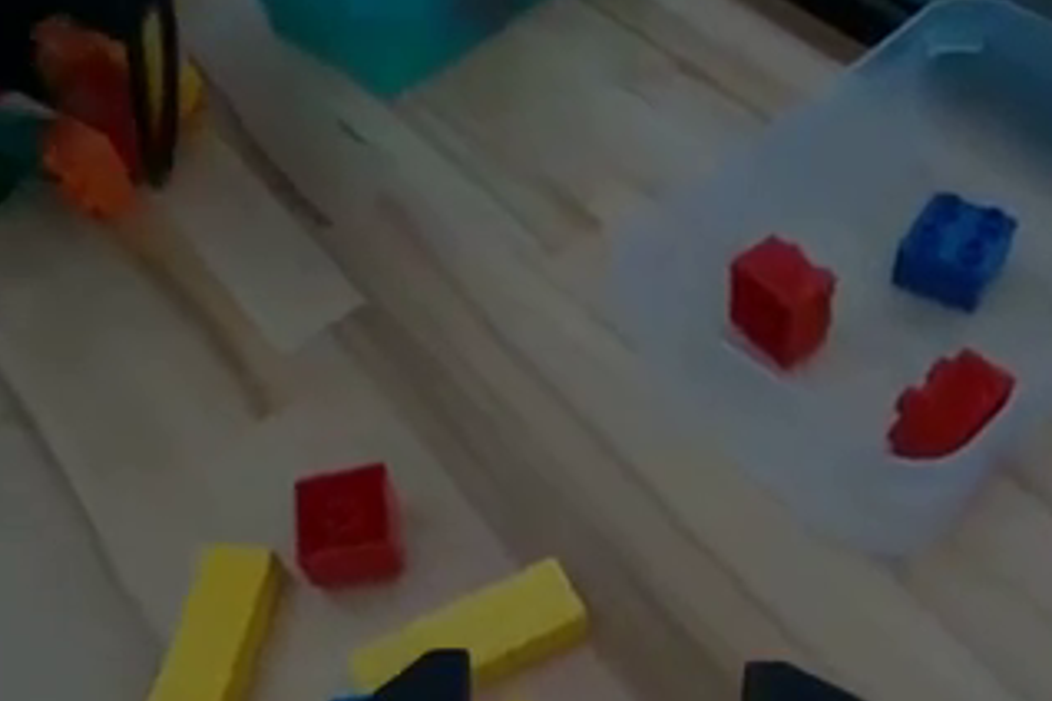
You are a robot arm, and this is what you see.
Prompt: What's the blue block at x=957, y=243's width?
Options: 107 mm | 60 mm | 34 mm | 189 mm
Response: 34 mm

